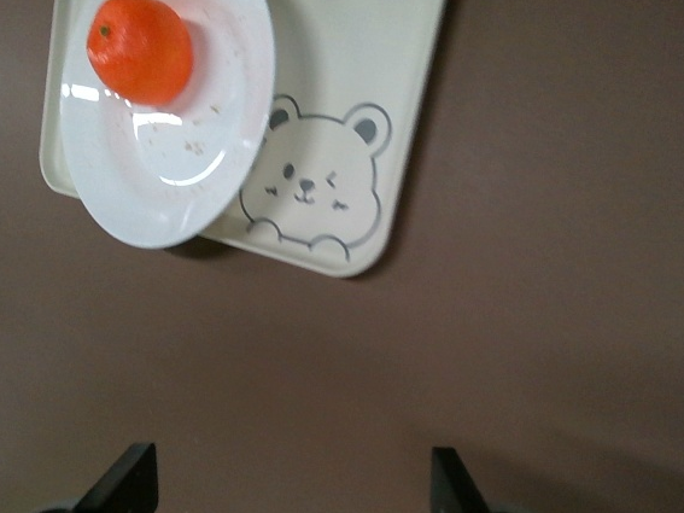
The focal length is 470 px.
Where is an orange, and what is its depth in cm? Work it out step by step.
Pixel: (139, 44)
Endpoints: (87, 50), (192, 50)
Apparent size = 192 - 87 = 105 px
Actual size ≈ 7.3 cm
Depth = focal length · actual size / apparent size = 470 · 7.3 / 105 = 32.7 cm
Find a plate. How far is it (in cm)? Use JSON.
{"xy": [155, 172], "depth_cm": 38.8}
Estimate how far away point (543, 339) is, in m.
0.257
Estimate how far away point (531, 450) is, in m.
0.262
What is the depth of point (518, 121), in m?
0.257
